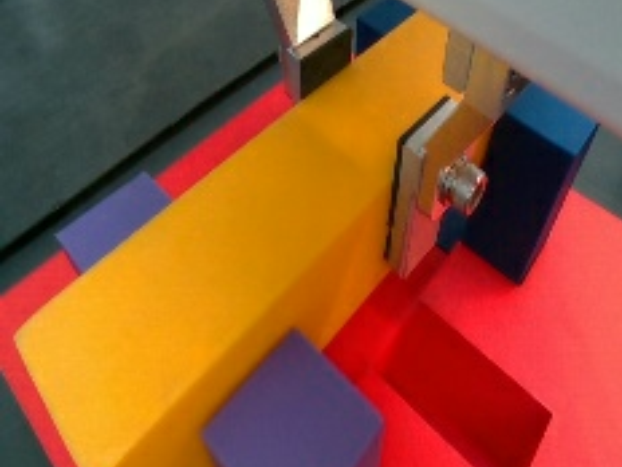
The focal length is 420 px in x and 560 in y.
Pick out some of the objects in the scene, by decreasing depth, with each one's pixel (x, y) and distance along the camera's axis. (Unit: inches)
1. blue block: [540, 143]; 5.9 in
2. purple block: [108, 224]; 4.9 in

